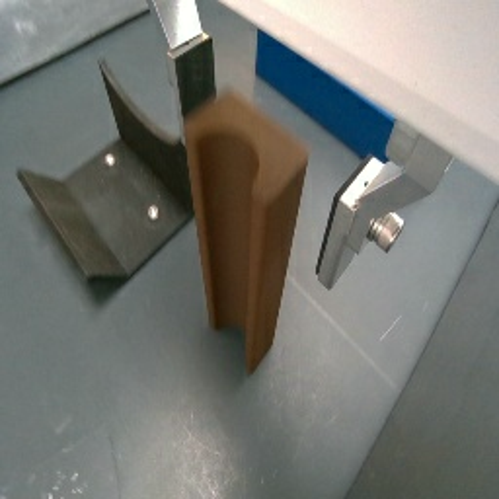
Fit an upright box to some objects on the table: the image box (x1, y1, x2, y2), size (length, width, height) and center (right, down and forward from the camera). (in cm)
1. brown grooved block: [185, 94, 308, 372], [4.8, 3.0, 15.0], [-0.4, 1.0, 18.5] cm

